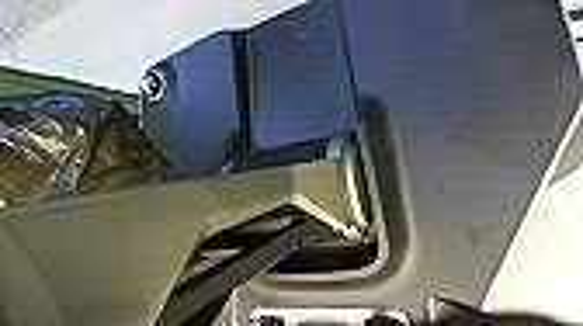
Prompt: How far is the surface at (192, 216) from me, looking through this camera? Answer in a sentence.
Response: The surface at (192, 216) lies at roughly 15.8 centimeters from the camera.

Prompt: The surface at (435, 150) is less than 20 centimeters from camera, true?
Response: no

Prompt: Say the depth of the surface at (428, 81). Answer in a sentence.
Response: The depth of the surface at (428, 81) is 37.6 centimeters.

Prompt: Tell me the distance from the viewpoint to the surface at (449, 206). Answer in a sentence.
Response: The surface at (449, 206) lies at roughly 35.2 centimeters from the camera.

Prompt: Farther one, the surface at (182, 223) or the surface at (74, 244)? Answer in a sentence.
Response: Between the surface at (182, 223) and the surface at (74, 244), the one lying at greater depth is the surface at (182, 223).

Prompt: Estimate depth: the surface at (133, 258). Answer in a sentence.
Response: Relative to the camera, the surface at (133, 258) sits at a depth of 12.5 centimeters.

